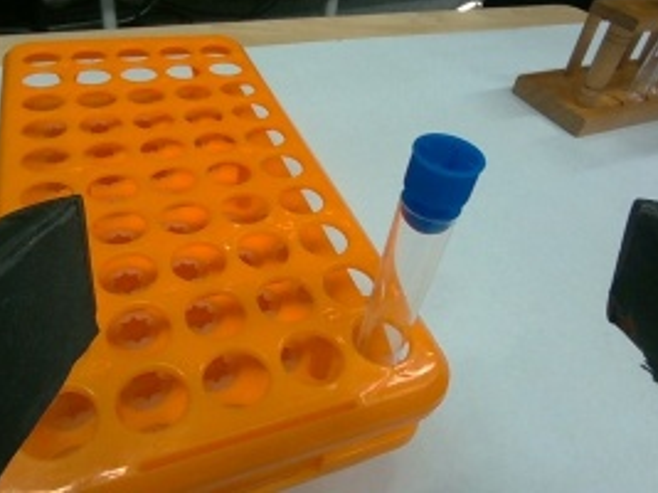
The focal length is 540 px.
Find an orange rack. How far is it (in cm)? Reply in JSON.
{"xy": [225, 398], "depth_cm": 14.5}
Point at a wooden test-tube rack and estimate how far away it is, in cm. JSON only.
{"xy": [582, 94], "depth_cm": 37.5}
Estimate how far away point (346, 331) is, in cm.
16.3
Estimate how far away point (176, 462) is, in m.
0.129
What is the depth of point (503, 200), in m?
0.307
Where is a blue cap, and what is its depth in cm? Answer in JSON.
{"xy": [447, 161], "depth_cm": 12.3}
